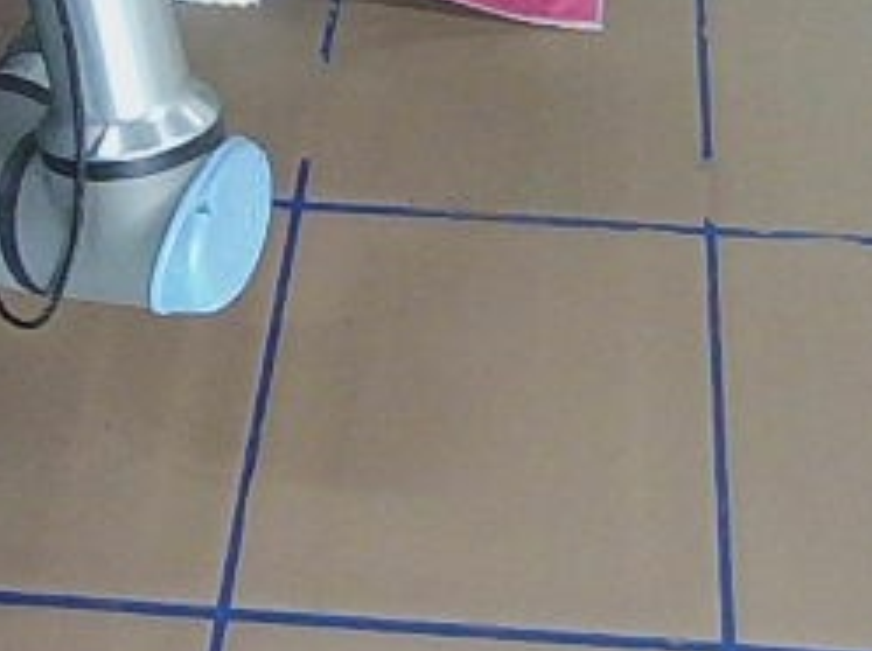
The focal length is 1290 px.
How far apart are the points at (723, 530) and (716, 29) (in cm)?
57.7
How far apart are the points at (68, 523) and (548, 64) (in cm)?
66.0
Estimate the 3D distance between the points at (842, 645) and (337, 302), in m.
0.52
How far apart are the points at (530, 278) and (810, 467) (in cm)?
30.0
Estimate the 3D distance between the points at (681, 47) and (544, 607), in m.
0.63
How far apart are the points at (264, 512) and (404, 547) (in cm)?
12.0
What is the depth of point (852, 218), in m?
1.24
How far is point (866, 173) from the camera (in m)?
1.27
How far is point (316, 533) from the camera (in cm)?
105.9
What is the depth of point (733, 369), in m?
1.15
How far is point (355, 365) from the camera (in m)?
1.15
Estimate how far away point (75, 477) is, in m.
1.09
